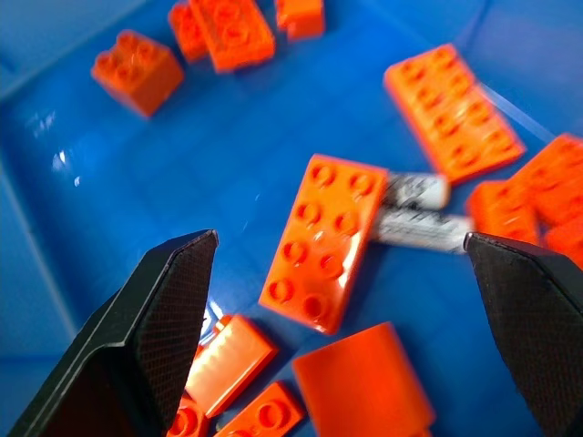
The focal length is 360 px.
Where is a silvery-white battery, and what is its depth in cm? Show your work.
Pixel: (399, 227)
Endpoints: (420, 247), (425, 211)
Size in the image = sqrt((425 - 420)^2 + (247 - 211)^2) = 36 px
Physical size ≈ 1.4 cm
Distance = focal length * physical size / size in the image = 360 * 1.4 / 36 = 14.0 cm
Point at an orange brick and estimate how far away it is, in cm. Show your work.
Pixel: (312, 273)
Endpoints: (296, 320), (351, 162)
Size in the image = sqrt((351 - 296)^2 + (320 - 162)^2) = 167 px
Physical size ≈ 6.0 cm
Distance = focal length * physical size / size in the image = 360 * 6.0 / 167 = 12.9 cm
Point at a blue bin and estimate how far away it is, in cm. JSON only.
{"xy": [104, 182], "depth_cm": 17.1}
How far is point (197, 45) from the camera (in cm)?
18.6
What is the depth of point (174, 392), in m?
0.071
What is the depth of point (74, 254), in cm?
15.7
